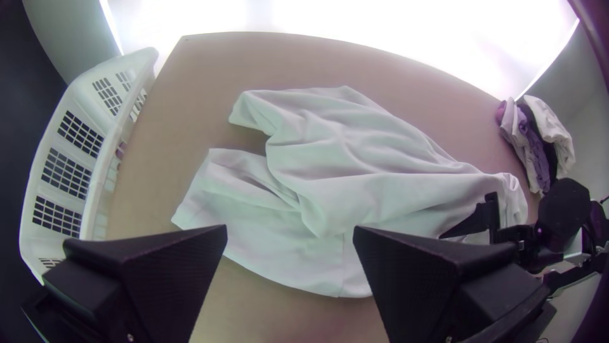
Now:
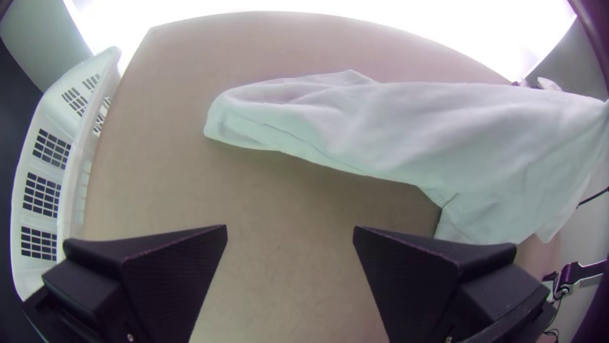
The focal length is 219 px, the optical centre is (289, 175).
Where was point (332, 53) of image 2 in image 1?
[332, 70]
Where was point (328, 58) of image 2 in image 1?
[328, 74]
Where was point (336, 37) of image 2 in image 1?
[337, 57]
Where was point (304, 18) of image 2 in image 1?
[312, 40]
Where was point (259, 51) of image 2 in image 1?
[274, 66]
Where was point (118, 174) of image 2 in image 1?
[154, 149]
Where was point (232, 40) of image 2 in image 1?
[253, 55]
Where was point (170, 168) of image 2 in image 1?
[200, 146]
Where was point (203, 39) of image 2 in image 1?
[229, 52]
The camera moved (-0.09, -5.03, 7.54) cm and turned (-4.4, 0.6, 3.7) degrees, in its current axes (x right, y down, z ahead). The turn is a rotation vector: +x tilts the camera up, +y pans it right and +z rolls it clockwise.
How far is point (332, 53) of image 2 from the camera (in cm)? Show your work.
In image 1: (332, 70)
Lens distortion: too large to triangulate
Depth by eye ≈ 31.5 cm
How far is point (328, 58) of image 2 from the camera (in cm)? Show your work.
In image 1: (328, 74)
Lens distortion: too large to triangulate
Depth by eye ≈ 30.9 cm
